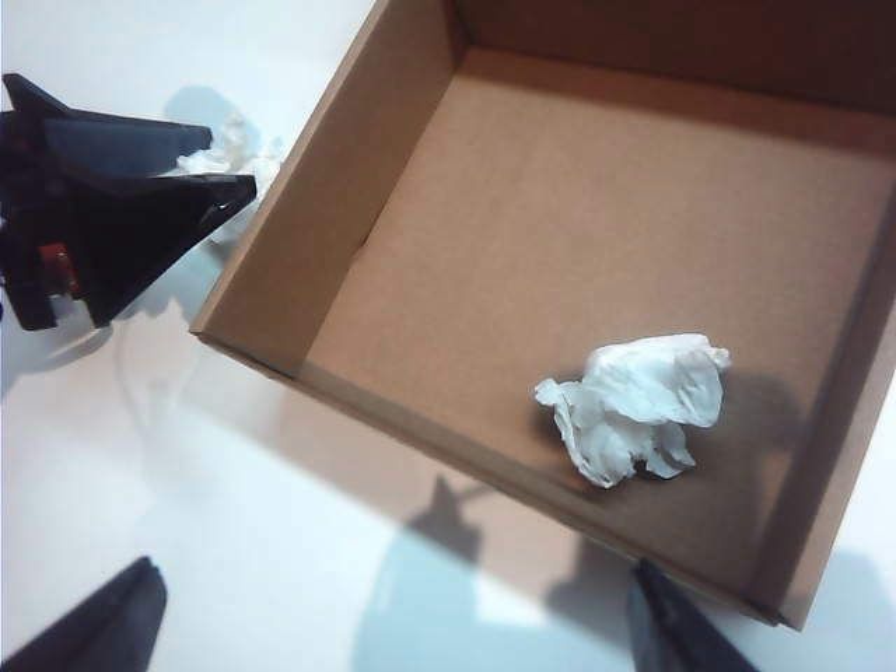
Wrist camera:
**Question:** As a diptych made by cutting this image in two, which panel shows the part of the box @ x=301, y=210, left or right?
A) left
B) right
**Answer:** A

**Question:** If the image were mistakenly rotated 180 degrees, which side of centre would the box @ x=301, y=210 land on, right or left?
A) left
B) right
**Answer:** B

